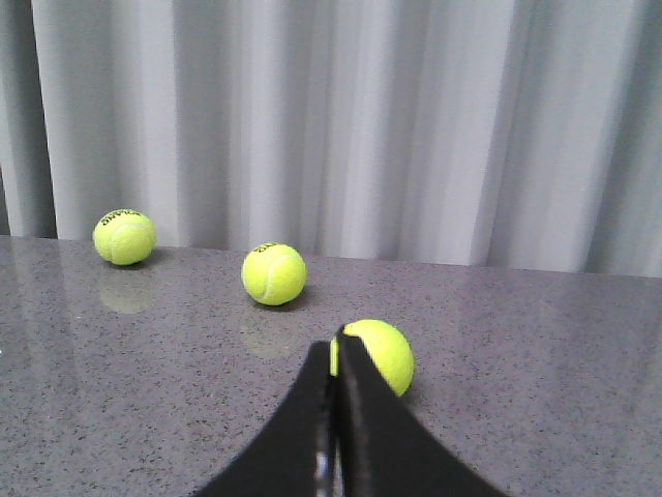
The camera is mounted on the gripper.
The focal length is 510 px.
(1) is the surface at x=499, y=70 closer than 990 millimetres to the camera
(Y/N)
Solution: Y.
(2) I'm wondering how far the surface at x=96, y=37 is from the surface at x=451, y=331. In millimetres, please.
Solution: 541 millimetres.
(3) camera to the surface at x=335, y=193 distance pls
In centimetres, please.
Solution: 69.0 centimetres.
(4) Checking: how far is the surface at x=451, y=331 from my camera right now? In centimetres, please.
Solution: 52.0 centimetres.
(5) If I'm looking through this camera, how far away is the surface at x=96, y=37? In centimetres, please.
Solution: 62.7 centimetres.
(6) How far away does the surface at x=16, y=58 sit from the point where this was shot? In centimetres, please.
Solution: 62.2 centimetres.
